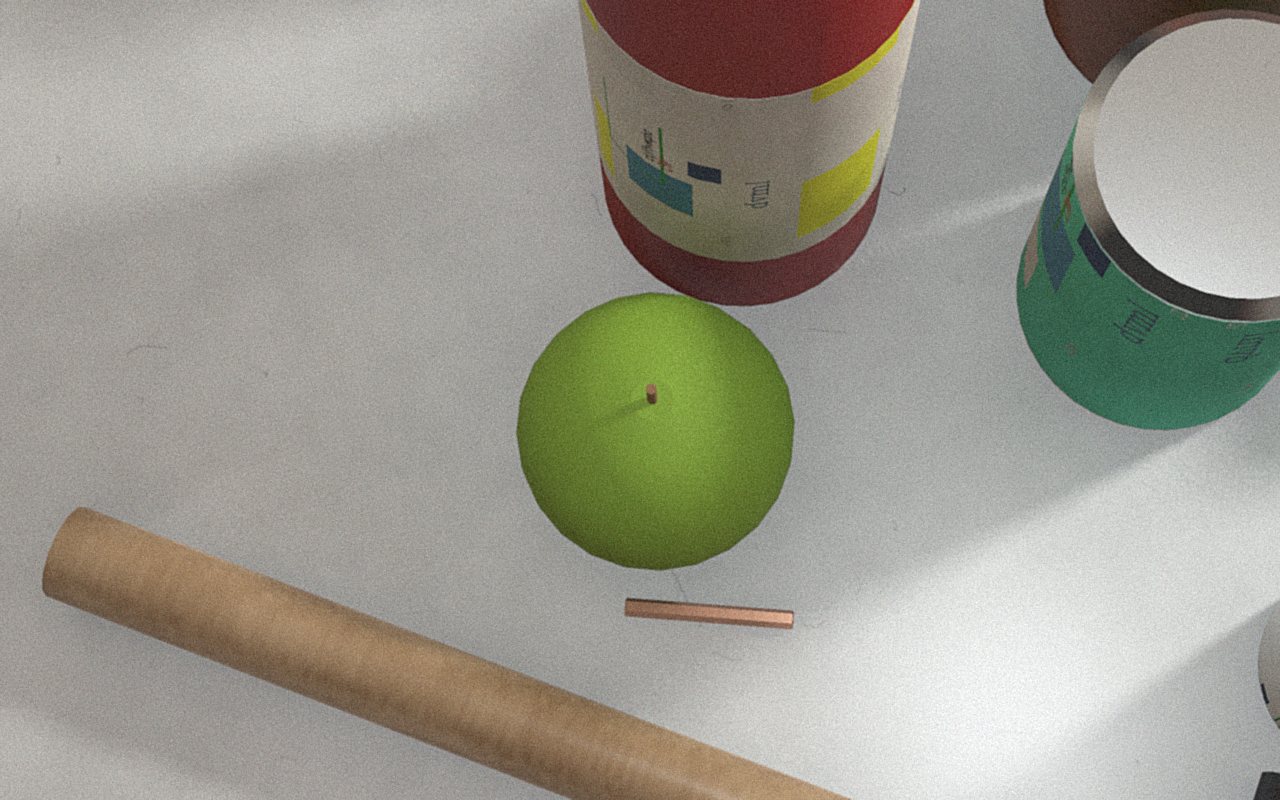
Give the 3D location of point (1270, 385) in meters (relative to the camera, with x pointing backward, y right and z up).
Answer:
(-0.619, 0.167, 0.004)

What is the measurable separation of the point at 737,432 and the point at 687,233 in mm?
53

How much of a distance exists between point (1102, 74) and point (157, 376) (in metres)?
0.264

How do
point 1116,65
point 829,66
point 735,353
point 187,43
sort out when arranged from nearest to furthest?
1. point 829,66
2. point 1116,65
3. point 735,353
4. point 187,43

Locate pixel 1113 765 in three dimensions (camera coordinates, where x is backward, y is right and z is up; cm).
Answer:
(-59.6, 12.1, -9.3)

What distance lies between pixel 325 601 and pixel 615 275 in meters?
0.118

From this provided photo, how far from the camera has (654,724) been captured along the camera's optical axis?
0.588 metres

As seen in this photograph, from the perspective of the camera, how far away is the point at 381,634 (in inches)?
23.13

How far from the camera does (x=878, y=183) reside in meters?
0.600

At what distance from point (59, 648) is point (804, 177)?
235 mm

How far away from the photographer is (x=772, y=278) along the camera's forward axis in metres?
0.607

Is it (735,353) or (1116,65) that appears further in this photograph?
(735,353)

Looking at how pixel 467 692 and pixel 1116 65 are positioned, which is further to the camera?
pixel 467 692

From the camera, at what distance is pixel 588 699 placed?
59.0 centimetres

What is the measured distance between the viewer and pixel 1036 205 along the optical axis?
0.634 meters

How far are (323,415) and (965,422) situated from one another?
0.171 metres

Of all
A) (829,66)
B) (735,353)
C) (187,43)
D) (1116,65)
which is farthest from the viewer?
(187,43)

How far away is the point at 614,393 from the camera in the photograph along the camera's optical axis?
1.833 feet

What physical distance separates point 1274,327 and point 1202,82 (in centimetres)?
5.7

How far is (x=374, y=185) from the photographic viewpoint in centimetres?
64.1

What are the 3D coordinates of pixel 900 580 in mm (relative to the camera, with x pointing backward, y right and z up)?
(-610, 68, -47)

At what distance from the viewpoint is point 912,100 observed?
25.29 inches

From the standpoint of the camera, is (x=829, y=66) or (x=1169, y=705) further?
(x=1169, y=705)
